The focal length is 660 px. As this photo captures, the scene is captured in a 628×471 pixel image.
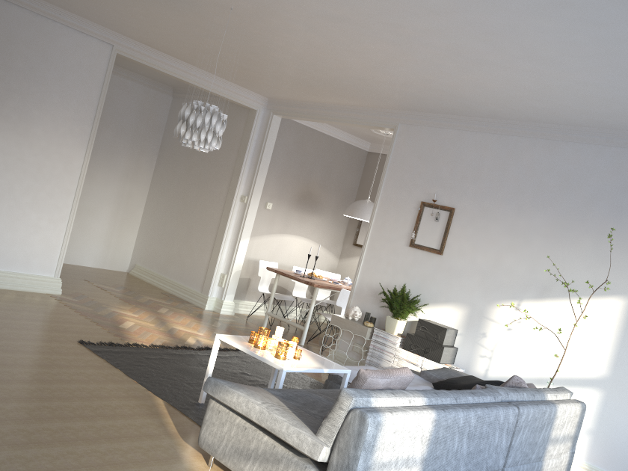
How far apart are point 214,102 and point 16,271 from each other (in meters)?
3.61

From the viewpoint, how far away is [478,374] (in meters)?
5.93

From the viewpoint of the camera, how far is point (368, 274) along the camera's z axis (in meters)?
6.95

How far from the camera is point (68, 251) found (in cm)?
909

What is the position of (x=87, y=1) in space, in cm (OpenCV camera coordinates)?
(-198, -204, 581)

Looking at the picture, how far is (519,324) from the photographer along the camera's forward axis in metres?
5.74

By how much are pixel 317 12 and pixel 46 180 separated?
3668mm

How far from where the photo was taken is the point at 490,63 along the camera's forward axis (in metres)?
4.51

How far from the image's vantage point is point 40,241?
6.77m

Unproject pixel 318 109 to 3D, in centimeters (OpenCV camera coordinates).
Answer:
(6, -148, 778)

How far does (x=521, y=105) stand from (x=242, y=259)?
4281mm

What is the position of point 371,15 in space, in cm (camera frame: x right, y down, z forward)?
(36, -138, 418)

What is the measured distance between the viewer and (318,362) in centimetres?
461

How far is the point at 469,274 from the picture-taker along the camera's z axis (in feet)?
20.2

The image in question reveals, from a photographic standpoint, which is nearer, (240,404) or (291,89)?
(240,404)

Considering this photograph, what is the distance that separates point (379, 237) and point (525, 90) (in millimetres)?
2442

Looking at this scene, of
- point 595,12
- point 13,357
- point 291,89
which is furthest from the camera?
point 291,89

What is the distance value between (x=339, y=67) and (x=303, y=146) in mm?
3335

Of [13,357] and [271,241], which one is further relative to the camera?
[271,241]

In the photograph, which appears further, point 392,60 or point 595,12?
point 392,60

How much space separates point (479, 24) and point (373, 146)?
6.06 metres

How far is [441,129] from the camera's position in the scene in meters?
6.63

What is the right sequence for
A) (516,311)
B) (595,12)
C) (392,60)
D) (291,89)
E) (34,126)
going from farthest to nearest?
(291,89) → (34,126) → (516,311) → (392,60) → (595,12)
